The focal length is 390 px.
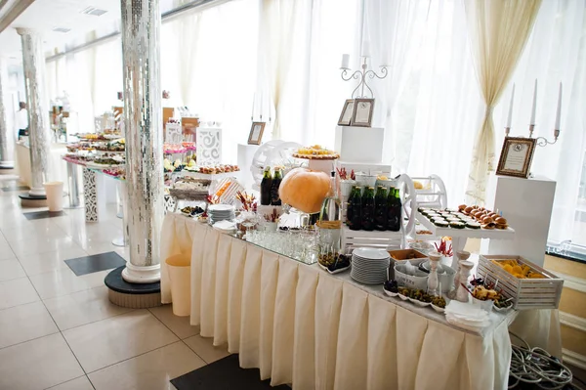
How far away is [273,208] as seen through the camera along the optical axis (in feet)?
7.82

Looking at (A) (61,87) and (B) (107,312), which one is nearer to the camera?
(B) (107,312)

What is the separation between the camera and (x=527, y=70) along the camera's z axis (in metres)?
2.84

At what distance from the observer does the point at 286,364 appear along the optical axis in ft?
6.88

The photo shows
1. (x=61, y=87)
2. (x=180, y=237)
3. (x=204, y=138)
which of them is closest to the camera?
(x=180, y=237)

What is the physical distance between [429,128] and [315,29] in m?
1.89

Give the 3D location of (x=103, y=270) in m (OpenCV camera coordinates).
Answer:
(-1.89, 0.75, 3.85)

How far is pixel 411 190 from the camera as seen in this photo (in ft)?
6.23

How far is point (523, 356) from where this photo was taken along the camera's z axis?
6.14 ft

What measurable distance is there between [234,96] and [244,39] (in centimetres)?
82

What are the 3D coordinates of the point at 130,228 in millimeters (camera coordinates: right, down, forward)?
(-1309, 267, 3117)

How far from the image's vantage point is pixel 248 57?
562cm

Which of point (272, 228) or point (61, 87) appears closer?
point (272, 228)

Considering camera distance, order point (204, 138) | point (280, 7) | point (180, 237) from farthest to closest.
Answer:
1. point (280, 7)
2. point (204, 138)
3. point (180, 237)

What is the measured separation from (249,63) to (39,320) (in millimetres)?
4153

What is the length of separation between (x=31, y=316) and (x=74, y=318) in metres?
0.33

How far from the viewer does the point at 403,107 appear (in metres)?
3.68

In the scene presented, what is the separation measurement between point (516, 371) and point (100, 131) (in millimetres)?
7455

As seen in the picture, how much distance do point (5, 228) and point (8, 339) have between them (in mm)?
3225

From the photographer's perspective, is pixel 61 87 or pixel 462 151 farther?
pixel 61 87

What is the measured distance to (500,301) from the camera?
153 cm

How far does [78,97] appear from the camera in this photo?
12.2 m

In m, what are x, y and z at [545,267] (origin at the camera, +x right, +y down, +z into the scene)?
(1.72, 0.49, 2.64)
